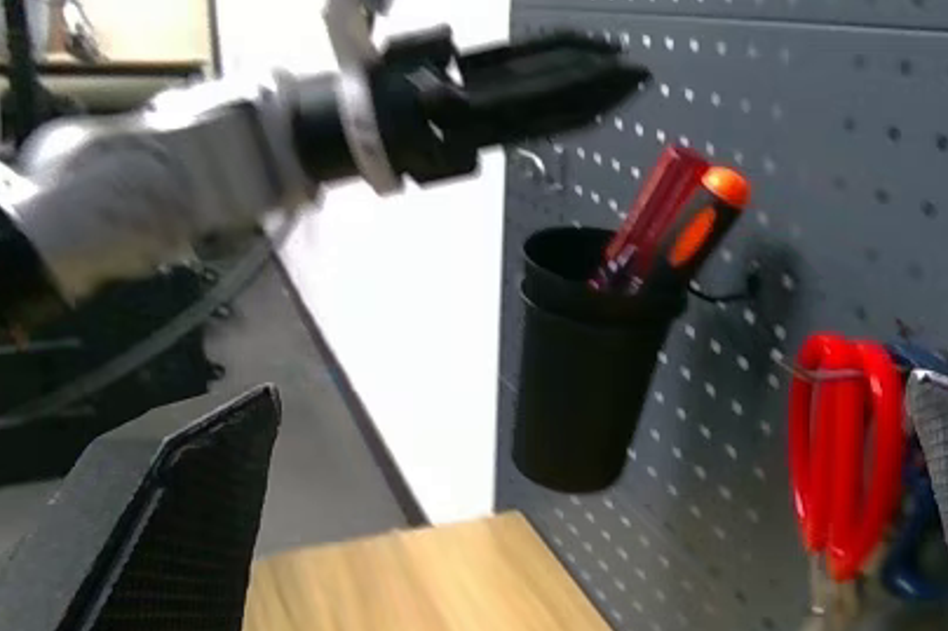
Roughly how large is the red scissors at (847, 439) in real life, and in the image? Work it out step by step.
Actual size ≈ 8.5 cm
Endpoints: (847, 338), (847, 580)
Size in pixels = 580 − 338 = 242 px
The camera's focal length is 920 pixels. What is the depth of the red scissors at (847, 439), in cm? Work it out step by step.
Distance from the camera = focal length × actual size / size in pixels = 920 × 8.5 / 242 = 32.3 cm
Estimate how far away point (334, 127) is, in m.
0.372
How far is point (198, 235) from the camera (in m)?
0.375
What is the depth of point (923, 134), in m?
0.332
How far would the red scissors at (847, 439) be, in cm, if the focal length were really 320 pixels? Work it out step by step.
Distance from the camera = focal length × actual size / size in pixels = 320 × 8.5 / 242 = 11.2 cm
